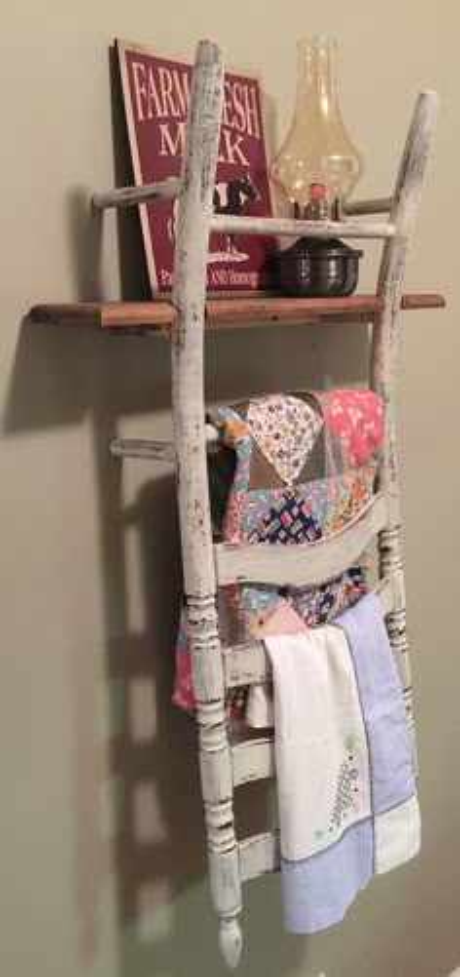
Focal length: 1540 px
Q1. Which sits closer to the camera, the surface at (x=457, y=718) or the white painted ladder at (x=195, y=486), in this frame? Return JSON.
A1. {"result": "white painted ladder at (x=195, y=486)"}

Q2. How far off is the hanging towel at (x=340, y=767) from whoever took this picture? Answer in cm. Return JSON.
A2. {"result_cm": 184.2}

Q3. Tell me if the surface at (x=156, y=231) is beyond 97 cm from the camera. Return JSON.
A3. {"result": true}

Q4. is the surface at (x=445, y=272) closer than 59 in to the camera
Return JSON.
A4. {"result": false}

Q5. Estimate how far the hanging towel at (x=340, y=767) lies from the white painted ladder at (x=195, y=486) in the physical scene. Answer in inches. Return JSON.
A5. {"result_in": 16.1}

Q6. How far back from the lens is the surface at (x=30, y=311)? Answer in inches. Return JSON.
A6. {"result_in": 66.2}

